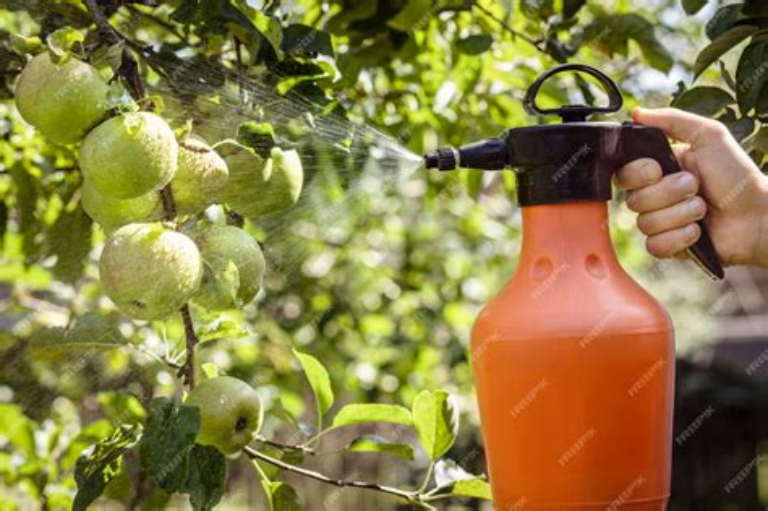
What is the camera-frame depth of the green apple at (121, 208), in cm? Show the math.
Edge pixels: (80, 202), (163, 213)
Real size across the view ≈ 4.9 cm
Size in pixels = √((163 - 80)² + (213 - 202)²) = 84 px
Focal length ≈ 2010 px
Distance = focal length · real size / size in pixels = 2010 · 4.9 / 84 = 117.2 cm
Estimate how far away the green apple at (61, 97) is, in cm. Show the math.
Edge pixels: (14, 97), (108, 97)
Real size across the view ≈ 5.3 cm
Size in pixels = 108 - 14 = 94 px
Distance = focal length · real size / size in pixels = 2010 · 5.3 / 94 = 113.3 cm
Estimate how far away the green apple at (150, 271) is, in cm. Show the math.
Edge pixels: (98, 271), (202, 271)
Real size across the view ≈ 5.8 cm
Size in pixels = 202 - 98 = 104 px
Distance = focal length · real size / size in pixels = 2010 · 5.8 / 104 = 112.1 cm
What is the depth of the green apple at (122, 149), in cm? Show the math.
Edge pixels: (78, 155), (178, 155)
Real size across the view ≈ 5.6 cm
Size in pixels = 178 - 78 = 100 px
Distance = focal length · real size / size in pixels = 2010 · 5.6 / 100 = 112.6 cm
